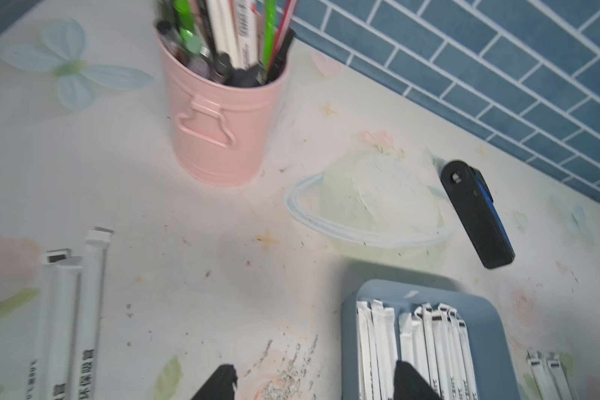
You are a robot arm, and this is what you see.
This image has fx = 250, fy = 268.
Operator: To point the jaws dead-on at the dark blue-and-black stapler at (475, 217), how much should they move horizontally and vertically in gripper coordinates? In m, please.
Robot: It's 0.239 m right and 0.073 m down in the gripper's frame.
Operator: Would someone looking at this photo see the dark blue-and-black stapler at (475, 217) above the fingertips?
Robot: Yes.
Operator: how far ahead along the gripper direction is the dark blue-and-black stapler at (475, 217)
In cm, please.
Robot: 27.3 cm in the pointing direction.
